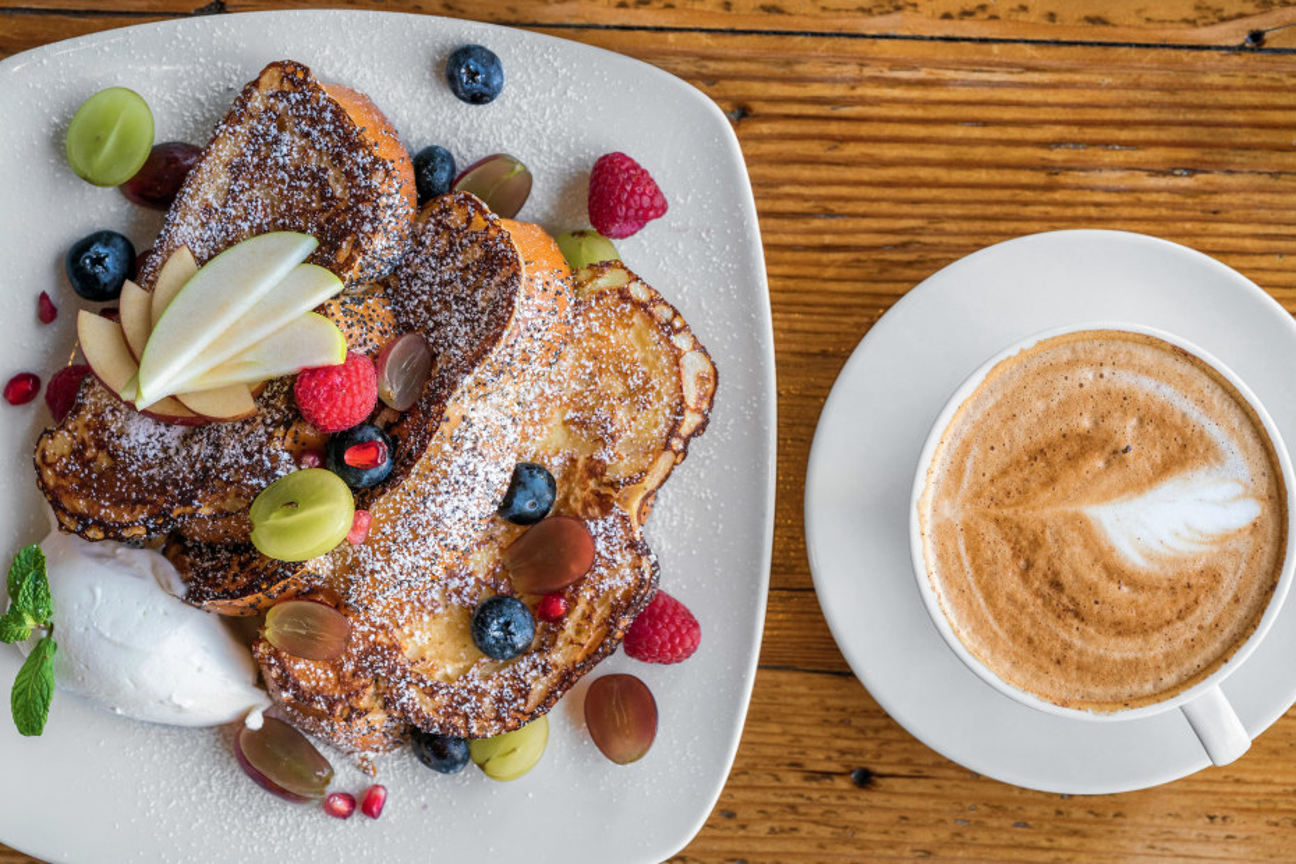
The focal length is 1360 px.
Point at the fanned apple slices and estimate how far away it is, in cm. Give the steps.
Location: (216, 329)
Edge pixels: (96, 374), (339, 284)
Apparent size = √((339 - 96)² + (374 - 284)²) = 259 px
Real size ≈ 6.6 cm
Depth = focal length · real size / apparent size = 1360 · 6.6 / 259 = 34.7 cm
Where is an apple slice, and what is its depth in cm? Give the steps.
Location: (266, 319)
Edge pixels: (174, 388), (332, 273)
Apparent size = √((332 - 174)² + (388 - 273)²) = 195 px
Real size ≈ 4.9 cm
Depth = focal length · real size / apparent size = 1360 · 4.9 / 195 = 34.2 cm
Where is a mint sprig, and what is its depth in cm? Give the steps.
Location: (34, 689)
Edge pixels: (24, 733), (46, 636)
Apparent size = √((46 - 24)² + (733 - 636)²) = 99 px
Real size ≈ 2.7 cm
Depth = focal length · real size / apparent size = 1360 · 2.7 / 99 = 37.1 cm
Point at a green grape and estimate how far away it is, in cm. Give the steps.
Location: (301, 516)
Edge pixels: (252, 540), (350, 491)
Apparent size = √((350 - 252)² + (540 - 491)²) = 110 px
Real size ≈ 2.7 cm
Depth = focal length · real size / apparent size = 1360 · 2.7 / 110 = 33.4 cm
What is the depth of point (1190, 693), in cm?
34.0
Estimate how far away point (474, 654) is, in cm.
37.4
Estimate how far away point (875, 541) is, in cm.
37.1
